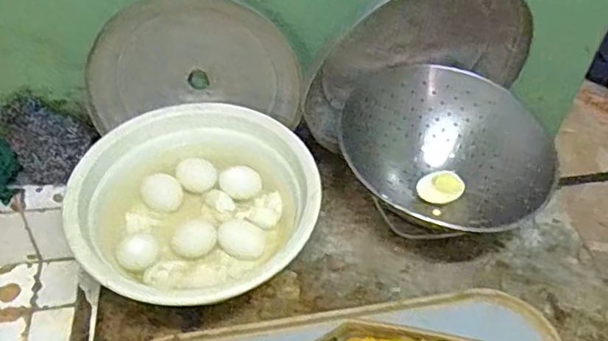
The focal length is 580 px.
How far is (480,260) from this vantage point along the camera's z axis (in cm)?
65.1

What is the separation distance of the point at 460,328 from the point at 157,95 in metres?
0.419

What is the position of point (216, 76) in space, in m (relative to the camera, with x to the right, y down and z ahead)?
(-0.103, -0.110, 0.681)

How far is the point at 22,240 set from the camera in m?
0.729

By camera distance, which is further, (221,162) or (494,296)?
(221,162)

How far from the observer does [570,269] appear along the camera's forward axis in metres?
0.646

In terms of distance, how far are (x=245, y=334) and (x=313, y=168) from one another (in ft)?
0.596

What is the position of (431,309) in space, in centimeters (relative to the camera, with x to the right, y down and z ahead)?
(13.1, 14.4, 60.0)

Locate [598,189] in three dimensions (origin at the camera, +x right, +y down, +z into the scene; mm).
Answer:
(848, 54, 1679)

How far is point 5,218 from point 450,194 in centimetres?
53.3

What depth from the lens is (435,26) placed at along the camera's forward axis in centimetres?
66.0

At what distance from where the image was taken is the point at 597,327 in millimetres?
604

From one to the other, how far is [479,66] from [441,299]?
0.282 m

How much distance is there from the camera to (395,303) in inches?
24.09

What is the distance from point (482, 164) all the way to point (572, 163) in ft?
3.516

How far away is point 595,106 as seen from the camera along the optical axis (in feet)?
5.668

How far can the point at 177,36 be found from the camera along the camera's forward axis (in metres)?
0.651

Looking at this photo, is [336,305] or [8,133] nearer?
[336,305]

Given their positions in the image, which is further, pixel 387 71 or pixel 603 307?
pixel 387 71

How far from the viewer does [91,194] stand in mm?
606

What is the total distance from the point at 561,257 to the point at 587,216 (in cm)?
99.1
